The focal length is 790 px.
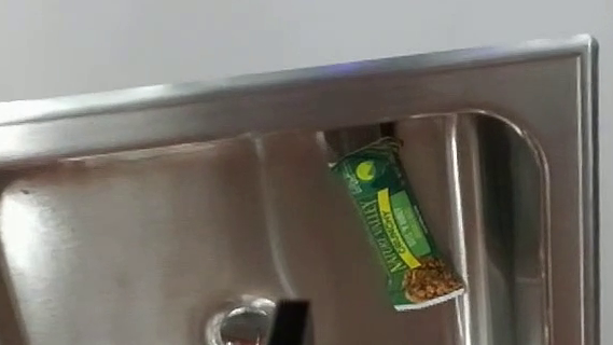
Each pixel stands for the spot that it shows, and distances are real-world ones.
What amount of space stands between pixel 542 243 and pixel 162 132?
0.782 ft

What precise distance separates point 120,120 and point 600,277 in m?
0.305

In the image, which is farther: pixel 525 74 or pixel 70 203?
pixel 70 203

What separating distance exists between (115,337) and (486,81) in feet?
1.139

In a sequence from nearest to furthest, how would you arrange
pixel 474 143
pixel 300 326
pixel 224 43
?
pixel 300 326 → pixel 224 43 → pixel 474 143

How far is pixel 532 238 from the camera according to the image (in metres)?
0.508

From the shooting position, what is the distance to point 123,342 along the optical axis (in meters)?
0.612

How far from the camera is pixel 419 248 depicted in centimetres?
57.8

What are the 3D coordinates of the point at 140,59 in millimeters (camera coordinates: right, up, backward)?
(-88, 59, -440)

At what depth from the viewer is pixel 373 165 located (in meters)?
0.563

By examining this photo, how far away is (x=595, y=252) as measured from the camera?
1.558 ft

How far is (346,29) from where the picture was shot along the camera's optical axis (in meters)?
0.440

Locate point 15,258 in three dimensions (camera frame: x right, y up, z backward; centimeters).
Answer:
(-20.5, -6.2, -57.7)

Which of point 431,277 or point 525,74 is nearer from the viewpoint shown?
point 525,74

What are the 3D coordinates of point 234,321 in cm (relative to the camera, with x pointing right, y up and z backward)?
(-5.5, -11.5, -60.7)

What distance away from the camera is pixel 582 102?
448 millimetres

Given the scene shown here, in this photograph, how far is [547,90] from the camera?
44.6cm

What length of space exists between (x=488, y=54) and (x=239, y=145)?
0.203 m

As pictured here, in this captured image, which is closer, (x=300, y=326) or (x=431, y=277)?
(x=300, y=326)

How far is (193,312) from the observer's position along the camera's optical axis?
1.985 ft

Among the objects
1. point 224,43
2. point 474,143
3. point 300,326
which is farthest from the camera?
point 474,143

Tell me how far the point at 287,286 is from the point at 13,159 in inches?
9.05

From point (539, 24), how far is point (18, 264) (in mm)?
390
